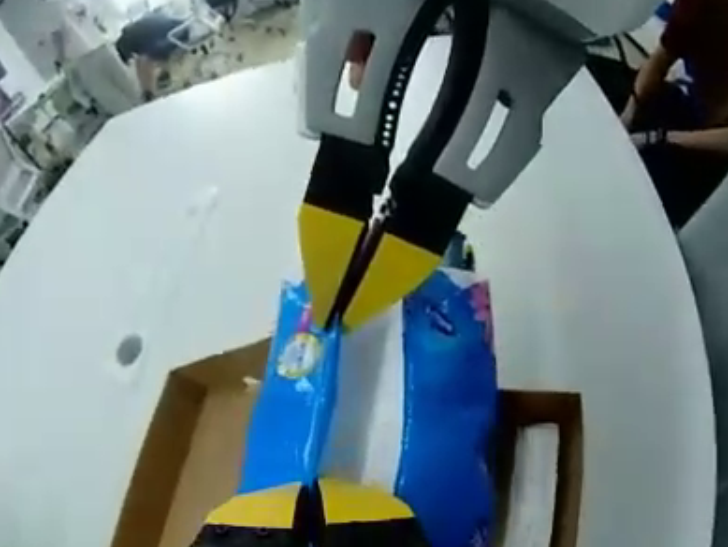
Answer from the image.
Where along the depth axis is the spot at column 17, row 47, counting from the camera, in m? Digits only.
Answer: 3.257
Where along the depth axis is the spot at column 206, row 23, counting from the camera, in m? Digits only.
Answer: 2.769
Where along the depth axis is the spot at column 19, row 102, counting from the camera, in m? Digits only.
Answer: 2.344
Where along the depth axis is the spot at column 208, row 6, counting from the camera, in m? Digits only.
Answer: 3.079
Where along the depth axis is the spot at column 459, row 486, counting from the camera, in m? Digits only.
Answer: 0.114
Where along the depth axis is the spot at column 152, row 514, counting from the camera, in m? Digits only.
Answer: 0.243
